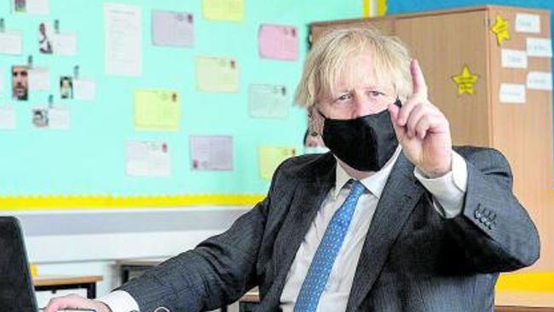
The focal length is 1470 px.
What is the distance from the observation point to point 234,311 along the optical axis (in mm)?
6189

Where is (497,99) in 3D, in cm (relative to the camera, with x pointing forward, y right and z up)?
(619, 92, 24)

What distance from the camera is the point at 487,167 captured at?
2730 millimetres

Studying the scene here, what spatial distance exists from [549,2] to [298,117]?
123cm

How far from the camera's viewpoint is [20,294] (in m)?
2.15

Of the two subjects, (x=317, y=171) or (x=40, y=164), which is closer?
(x=317, y=171)

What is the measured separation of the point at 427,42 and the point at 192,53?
40.4 inches

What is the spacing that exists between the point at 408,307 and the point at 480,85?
3.63 metres

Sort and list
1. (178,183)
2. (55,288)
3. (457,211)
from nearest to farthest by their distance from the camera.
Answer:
1. (457,211)
2. (55,288)
3. (178,183)

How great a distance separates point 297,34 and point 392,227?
160 inches

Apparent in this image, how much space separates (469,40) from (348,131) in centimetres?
357

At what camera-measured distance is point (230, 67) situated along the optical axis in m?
6.43

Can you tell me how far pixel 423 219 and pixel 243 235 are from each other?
0.46m

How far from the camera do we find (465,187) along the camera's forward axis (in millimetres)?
2538

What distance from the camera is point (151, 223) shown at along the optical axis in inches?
238

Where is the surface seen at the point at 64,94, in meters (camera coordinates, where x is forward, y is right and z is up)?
(5.75, -0.83, 0.24)

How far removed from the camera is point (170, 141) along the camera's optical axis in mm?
6142

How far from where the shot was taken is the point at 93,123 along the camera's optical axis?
5.86m

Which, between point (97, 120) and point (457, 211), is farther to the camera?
point (97, 120)

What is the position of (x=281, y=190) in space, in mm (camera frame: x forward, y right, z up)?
(3049, 9, -72)

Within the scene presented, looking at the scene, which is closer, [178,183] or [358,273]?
[358,273]

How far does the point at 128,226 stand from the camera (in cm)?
595

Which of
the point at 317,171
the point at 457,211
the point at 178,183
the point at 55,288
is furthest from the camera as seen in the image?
the point at 178,183
